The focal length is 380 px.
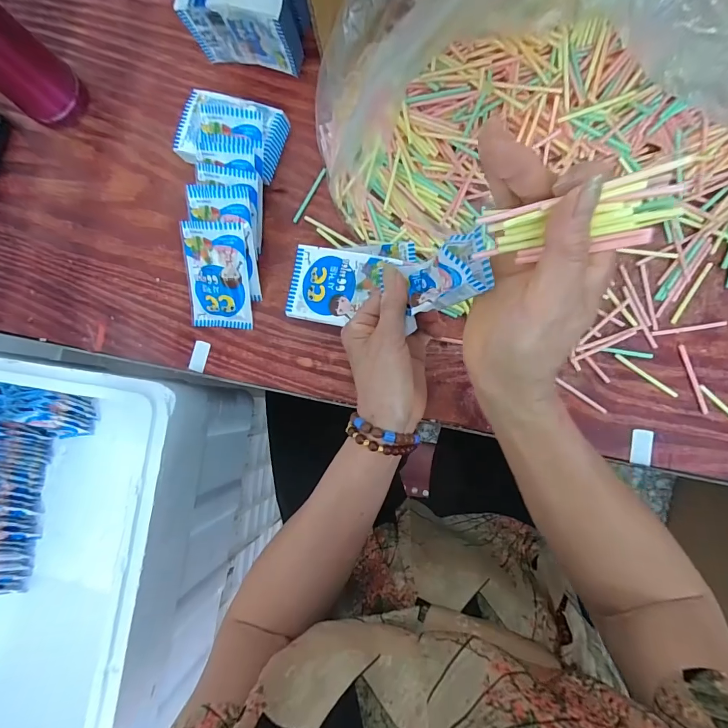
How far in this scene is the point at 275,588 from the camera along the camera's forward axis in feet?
0.989

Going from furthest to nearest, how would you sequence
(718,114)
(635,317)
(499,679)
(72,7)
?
(72,7)
(635,317)
(718,114)
(499,679)

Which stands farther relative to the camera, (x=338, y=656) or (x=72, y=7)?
(x=72, y=7)

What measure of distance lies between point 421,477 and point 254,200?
1.382ft

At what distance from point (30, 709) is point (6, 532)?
329 millimetres

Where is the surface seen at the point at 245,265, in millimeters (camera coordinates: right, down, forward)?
(-119, -98, 386)

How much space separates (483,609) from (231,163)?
0.472m

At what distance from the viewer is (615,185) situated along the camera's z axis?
0.620ft

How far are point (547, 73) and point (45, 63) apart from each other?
0.504 meters

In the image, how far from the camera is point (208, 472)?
488mm

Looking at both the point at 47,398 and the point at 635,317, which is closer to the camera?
the point at 635,317

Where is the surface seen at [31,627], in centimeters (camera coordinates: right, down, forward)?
(-56.3, 44.6, 63.3)

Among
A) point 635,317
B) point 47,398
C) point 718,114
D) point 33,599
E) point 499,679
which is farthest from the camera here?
point 33,599

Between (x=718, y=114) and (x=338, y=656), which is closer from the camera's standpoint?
(x=338, y=656)

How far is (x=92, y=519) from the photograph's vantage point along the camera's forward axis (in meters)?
0.652

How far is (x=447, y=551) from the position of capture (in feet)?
1.262

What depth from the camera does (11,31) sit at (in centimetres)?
37.4

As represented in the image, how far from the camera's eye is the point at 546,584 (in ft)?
1.211

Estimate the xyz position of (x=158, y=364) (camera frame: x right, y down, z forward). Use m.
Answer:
(-0.224, 0.001, 0.417)

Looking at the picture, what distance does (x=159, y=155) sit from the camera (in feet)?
1.431

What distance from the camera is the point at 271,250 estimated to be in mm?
409

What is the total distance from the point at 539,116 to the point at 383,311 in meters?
0.243

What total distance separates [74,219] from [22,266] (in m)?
0.082
